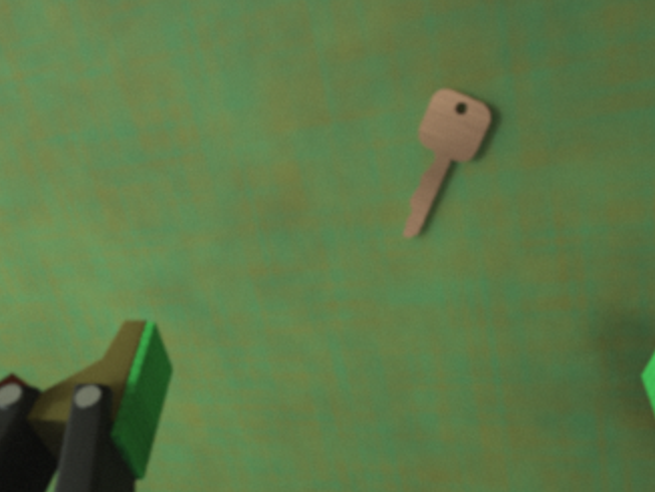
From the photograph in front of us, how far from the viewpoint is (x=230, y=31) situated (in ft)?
0.73

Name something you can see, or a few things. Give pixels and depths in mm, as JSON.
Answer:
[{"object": "key", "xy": [447, 145], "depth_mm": 204}]

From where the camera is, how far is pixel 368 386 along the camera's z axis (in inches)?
9.97

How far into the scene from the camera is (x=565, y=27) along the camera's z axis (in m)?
0.18

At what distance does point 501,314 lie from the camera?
221mm

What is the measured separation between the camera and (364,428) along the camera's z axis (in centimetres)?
26.2

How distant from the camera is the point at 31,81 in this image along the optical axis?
260 millimetres

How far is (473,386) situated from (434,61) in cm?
12.1

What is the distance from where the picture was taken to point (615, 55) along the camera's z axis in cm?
18.0

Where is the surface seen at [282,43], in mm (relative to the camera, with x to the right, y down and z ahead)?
(-15, -69, 216)

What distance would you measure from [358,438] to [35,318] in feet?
0.56

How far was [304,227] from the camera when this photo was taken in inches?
9.37

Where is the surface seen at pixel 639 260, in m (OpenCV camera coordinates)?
(0.102, 0.005, 0.197)
